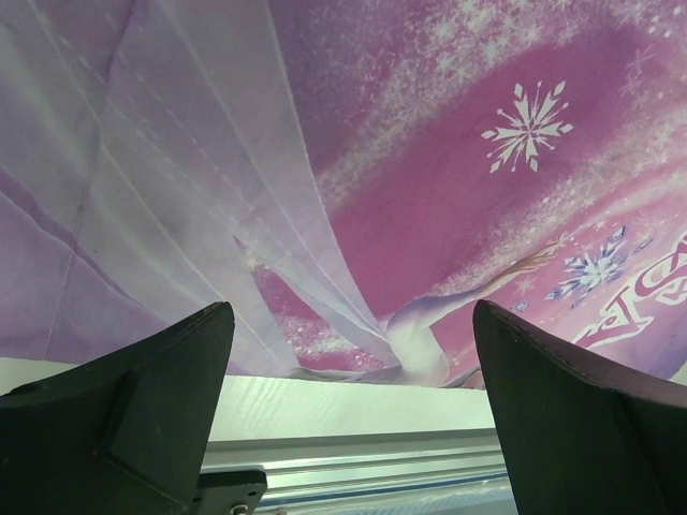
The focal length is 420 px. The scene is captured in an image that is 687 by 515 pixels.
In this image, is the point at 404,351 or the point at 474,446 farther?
the point at 474,446

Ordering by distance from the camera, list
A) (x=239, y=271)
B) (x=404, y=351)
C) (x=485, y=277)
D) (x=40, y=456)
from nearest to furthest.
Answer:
1. (x=40, y=456)
2. (x=239, y=271)
3. (x=485, y=277)
4. (x=404, y=351)

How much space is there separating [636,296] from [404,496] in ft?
0.958

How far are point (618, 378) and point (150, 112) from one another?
0.148 m

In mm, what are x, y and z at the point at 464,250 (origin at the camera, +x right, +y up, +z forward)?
(61, 4, 222)

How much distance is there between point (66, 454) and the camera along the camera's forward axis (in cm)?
6.4

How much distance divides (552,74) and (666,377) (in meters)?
0.408

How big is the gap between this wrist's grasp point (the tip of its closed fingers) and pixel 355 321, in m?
0.086

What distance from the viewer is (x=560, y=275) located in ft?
0.860

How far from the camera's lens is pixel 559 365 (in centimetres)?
8.8

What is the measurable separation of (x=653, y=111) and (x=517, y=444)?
17.9 cm

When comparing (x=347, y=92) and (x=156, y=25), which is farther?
(x=347, y=92)

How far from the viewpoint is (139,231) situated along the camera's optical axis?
6.38 inches

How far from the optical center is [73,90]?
12.7 centimetres

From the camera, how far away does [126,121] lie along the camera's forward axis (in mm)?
136

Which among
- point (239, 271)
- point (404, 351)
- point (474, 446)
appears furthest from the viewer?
point (474, 446)

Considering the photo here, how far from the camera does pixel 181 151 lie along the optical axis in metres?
0.148

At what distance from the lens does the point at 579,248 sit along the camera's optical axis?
248 mm

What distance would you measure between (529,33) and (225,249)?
0.148 m

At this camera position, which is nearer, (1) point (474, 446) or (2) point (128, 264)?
(2) point (128, 264)

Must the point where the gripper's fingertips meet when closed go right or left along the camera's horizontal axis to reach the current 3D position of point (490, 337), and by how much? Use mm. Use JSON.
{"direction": "right", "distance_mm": 43}

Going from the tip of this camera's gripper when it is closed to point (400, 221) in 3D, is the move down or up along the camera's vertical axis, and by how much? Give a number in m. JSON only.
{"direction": "up", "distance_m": 0.036}

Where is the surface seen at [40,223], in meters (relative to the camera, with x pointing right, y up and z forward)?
(-0.111, 0.012, 0.150)

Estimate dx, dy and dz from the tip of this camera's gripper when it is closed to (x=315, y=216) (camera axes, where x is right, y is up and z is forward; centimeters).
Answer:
(-1.6, 3.7, 3.3)

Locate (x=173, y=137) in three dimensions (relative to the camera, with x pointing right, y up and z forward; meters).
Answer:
(-0.061, 0.042, 0.144)

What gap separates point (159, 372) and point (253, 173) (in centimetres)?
8.9

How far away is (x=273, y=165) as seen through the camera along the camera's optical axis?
0.530 feet
